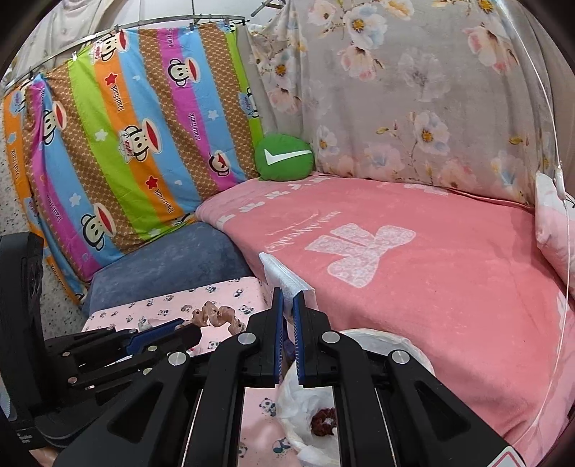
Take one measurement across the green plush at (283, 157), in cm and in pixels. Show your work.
True span ≈ 35.0 cm
Edges: (254, 157), (313, 157)
Span in pixels = 313 − 254 = 59 px
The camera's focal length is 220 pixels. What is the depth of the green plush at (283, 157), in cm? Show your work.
Distance = focal length × true span / span in pixels = 220 × 35.0 / 59 = 130.5 cm
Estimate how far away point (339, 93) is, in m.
0.848
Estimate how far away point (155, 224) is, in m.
0.998
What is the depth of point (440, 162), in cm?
68.8
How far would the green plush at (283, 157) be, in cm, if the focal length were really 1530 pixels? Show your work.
Distance = focal length × true span / span in pixels = 1530 × 35.0 / 59 = 907.6 cm
